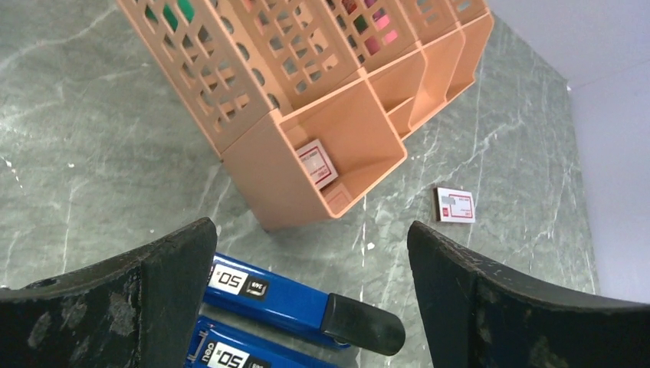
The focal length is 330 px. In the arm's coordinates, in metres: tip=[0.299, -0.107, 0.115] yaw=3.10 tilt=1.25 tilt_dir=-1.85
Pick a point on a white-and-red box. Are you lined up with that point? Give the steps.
White-and-red box: pixel (312, 153)
Spot straight below the gripper: (226, 245)
Gap right in the image ≈ 0.059 m
Gap up in the image ≈ 0.078 m
Image right, in the arm's axes = (cos(yaw), sin(yaw)) = (cos(3.10), sin(3.10)) = (-0.999, 0.042)
Image up, in the arm's axes = (-sin(yaw), cos(yaw)) = (-0.042, -0.999)
Move = gap right × image right + gap up × image up = 0.059 × (-0.999, 0.042) + 0.078 × (-0.042, -0.999) = (-0.062, -0.075) m
Goal = tip + move = (0.299, -0.107) + (-0.062, -0.075) = (0.237, -0.182) m
Distance to move = √((-0.062)² + (-0.075)²) = 0.097 m
Lined up (within 0.02 m)? 0.097 ≥ 0.02, so no
